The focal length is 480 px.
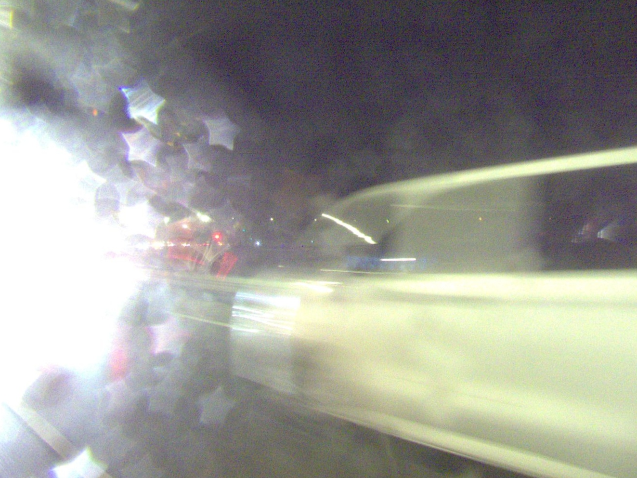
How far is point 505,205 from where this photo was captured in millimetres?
2538

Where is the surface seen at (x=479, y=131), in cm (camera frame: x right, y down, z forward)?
(95, -62, 276)

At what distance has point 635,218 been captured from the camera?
6.80 feet

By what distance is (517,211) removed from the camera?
2614 mm

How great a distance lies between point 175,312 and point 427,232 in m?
8.56

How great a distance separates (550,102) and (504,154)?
0.36 metres

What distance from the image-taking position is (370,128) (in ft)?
7.90

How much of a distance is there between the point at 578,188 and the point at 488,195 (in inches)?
21.1

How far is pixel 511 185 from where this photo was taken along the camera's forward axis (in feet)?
8.68

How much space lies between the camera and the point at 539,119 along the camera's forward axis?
248 centimetres

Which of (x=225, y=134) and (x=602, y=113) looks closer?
(x=602, y=113)

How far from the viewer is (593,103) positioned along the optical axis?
2183mm

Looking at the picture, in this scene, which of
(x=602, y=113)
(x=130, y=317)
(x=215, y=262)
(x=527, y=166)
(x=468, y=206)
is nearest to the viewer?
(x=602, y=113)

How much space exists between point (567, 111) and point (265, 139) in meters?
1.58

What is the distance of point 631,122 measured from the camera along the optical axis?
2.18 metres

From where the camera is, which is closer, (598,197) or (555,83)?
(555,83)

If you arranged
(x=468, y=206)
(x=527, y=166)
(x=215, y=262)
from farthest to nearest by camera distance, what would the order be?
1. (x=215, y=262)
2. (x=468, y=206)
3. (x=527, y=166)

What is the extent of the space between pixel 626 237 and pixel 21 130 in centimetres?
318

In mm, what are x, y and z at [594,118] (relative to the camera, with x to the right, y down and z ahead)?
(1302, -551, 2151)

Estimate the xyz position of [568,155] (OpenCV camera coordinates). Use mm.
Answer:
(1333, -430, 2443)

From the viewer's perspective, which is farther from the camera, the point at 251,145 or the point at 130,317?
the point at 130,317

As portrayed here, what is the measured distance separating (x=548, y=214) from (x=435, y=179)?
684 mm

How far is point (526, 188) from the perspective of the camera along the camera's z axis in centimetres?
257
